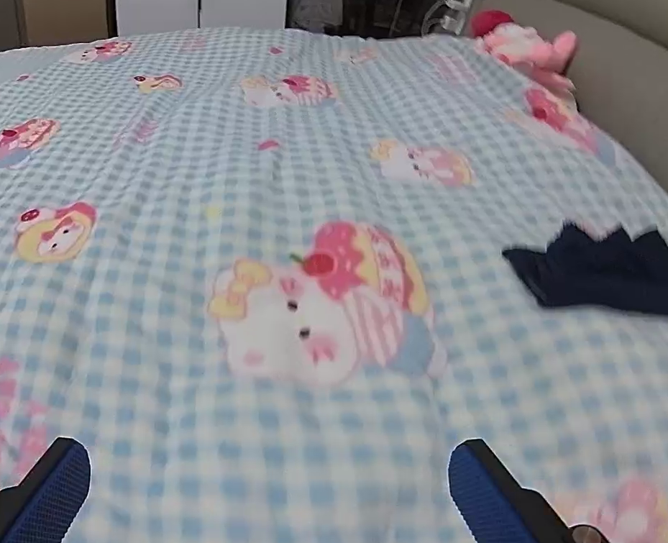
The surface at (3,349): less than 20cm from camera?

no

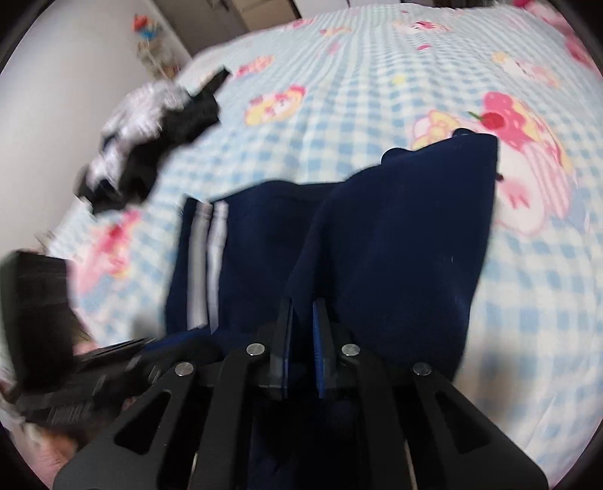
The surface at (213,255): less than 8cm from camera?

no

